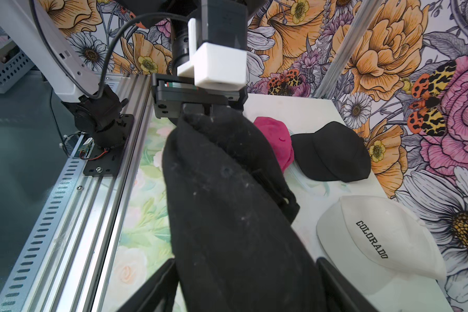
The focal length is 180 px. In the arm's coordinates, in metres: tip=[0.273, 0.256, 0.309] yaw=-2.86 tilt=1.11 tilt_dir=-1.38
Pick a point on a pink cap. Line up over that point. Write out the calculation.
Pink cap: pixel (272, 127)
Going straight down, the gripper lands at: (221, 291)
Error right in the image ≈ 0.111 m
Error up in the image ≈ 0.357 m
Image right, in the arm's axes = (cos(yaw), sin(yaw)) = (cos(-2.86), sin(-2.86)) = (-0.961, -0.278)
Image up, in the arm's axes = (-sin(yaw), cos(yaw)) = (0.278, -0.961)
Move = error right × image right + error up × image up = 0.111 × (-0.961, -0.278) + 0.357 × (0.278, -0.961) = (-0.007, -0.374) m
Target = tip + move = (0.273, 0.256) + (-0.007, -0.374) = (0.266, -0.118) m
Length of the move = √((-0.007)² + (-0.374)²) = 0.374 m
Lined up to begin with (within 0.02 m)? 0.374 ≥ 0.02, so no
